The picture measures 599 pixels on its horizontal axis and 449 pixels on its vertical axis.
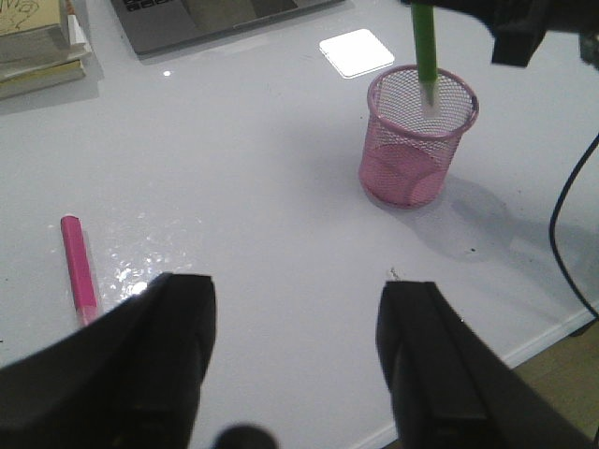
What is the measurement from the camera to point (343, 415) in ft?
1.064

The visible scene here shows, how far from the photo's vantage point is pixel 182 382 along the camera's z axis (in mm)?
80

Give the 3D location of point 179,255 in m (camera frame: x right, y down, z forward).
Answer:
(-0.105, 0.045, 0.400)

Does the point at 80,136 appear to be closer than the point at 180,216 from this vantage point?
No

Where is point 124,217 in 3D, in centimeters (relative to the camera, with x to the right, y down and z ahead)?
(-16.2, 1.3, 42.5)

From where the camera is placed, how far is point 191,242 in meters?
0.408

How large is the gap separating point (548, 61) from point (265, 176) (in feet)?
1.259

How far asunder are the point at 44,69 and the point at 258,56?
24.4 cm

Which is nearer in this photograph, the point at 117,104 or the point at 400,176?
the point at 400,176

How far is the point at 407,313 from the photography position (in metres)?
0.100

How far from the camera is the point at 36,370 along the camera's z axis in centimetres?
7.2

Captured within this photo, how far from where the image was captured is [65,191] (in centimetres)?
44.2

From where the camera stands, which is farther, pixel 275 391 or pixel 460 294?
pixel 460 294

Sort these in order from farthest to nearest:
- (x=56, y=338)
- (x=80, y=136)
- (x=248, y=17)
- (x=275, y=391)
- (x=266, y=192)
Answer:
(x=248, y=17) > (x=80, y=136) > (x=266, y=192) > (x=56, y=338) > (x=275, y=391)

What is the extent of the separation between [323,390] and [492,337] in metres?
0.138

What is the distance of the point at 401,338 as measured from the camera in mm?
95

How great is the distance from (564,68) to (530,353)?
0.371 meters

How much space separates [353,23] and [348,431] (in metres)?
0.493

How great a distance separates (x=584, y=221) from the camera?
42.3 centimetres

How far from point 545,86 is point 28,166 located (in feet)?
1.861

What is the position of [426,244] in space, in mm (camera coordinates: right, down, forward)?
(112, 36, 407)

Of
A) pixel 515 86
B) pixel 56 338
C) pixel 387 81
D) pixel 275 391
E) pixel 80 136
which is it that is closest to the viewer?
pixel 275 391

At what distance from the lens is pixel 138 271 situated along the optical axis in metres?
0.391
